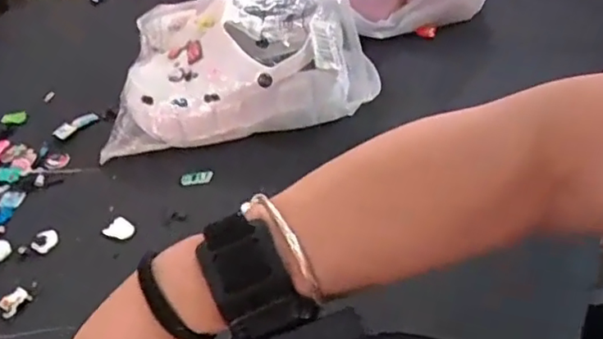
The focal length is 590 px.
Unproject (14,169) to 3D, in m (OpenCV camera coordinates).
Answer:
(-0.314, -0.002, 0.666)

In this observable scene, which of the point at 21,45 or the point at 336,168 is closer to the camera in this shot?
the point at 336,168

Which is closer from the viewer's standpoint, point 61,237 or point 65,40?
point 61,237

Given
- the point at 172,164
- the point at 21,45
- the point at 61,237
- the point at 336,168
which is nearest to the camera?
the point at 336,168

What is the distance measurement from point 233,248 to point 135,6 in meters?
0.845

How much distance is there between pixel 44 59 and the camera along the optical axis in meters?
1.002

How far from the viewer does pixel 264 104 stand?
2.070 feet

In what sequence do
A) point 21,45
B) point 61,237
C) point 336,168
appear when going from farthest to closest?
point 21,45
point 61,237
point 336,168

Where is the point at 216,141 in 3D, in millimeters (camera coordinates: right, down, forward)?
(-92, -32, 651)

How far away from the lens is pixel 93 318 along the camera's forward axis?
0.928ft

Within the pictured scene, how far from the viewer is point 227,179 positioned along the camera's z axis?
2.038 ft

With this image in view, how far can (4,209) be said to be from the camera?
630 millimetres

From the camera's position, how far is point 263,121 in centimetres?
64.2

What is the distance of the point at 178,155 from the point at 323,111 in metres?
0.167

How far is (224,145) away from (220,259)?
38.0 cm

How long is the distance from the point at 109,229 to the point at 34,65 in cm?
53.8

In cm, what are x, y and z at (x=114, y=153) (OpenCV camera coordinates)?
(-20.6, -1.9, 66.3)

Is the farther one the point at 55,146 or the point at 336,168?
the point at 55,146

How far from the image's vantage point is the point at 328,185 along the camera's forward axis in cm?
29.9

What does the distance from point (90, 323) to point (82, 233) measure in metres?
0.327

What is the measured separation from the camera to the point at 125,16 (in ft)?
3.342

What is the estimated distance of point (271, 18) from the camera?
668mm
